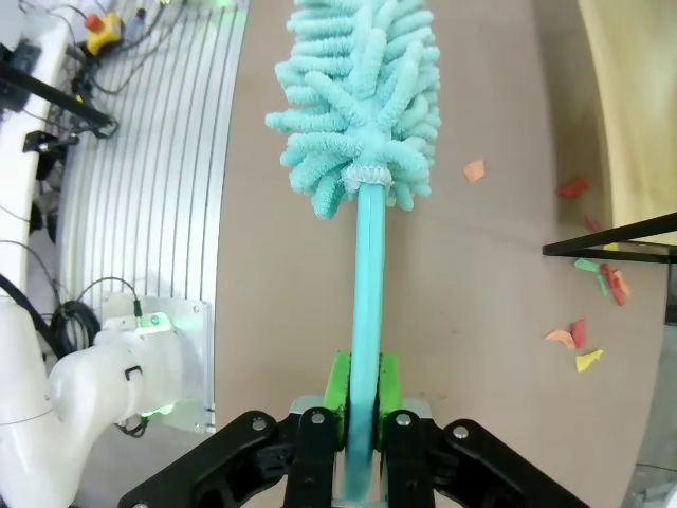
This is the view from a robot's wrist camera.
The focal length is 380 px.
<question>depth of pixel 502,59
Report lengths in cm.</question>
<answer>41.5 centimetres</answer>
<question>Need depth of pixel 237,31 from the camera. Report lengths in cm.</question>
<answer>62.8 centimetres</answer>
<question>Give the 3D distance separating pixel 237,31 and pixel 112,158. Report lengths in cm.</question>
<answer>35.5 centimetres</answer>
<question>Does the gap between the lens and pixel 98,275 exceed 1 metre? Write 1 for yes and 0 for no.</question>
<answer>0</answer>
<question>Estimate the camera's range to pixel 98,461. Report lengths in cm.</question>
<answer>72.7 centimetres</answer>
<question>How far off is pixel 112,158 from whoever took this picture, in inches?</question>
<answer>26.3 inches</answer>
